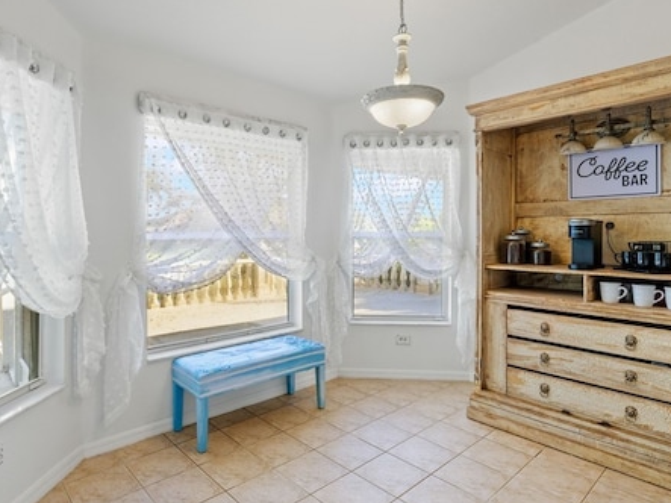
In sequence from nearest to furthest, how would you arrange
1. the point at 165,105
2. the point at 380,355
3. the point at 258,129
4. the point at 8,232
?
the point at 8,232 → the point at 165,105 → the point at 258,129 → the point at 380,355

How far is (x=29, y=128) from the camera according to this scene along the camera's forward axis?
177 centimetres

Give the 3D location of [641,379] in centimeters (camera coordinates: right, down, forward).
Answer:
(164, 69, 236)

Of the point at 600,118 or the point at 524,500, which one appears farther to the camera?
the point at 600,118

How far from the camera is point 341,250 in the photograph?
3625 mm

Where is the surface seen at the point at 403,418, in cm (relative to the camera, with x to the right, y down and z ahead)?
(47, 118, 296)

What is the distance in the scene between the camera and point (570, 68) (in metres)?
3.00

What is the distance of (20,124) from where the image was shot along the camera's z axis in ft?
5.57

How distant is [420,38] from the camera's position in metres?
2.82

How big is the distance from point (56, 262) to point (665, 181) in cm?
345

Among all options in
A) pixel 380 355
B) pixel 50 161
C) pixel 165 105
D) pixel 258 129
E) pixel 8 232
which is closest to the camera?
pixel 8 232

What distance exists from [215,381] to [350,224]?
1741mm

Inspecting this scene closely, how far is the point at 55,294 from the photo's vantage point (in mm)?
1852

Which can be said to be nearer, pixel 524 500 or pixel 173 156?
pixel 524 500

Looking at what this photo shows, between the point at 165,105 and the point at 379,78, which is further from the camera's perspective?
the point at 379,78

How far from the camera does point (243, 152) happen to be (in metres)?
2.98

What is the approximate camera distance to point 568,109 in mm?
2504

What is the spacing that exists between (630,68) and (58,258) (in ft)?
10.1

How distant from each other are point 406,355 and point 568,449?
1411mm

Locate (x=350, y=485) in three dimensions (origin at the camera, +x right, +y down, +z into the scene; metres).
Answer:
(0.07, 1.22, 2.17)

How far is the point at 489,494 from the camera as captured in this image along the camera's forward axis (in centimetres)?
214

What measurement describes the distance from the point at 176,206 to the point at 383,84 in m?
1.92

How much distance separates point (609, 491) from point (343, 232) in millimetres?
2381
